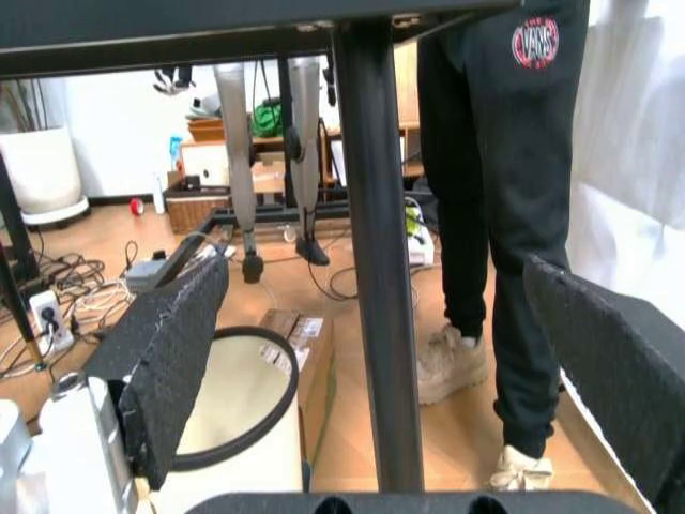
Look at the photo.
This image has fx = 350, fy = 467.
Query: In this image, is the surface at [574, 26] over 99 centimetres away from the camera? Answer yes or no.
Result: No.
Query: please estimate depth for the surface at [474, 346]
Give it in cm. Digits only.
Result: 104.4
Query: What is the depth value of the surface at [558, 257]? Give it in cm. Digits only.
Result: 63.7
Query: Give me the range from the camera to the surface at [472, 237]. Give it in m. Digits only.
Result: 0.938
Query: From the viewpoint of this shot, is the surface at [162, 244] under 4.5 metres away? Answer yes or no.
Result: Yes.
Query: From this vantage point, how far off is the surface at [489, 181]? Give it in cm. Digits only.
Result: 64.7
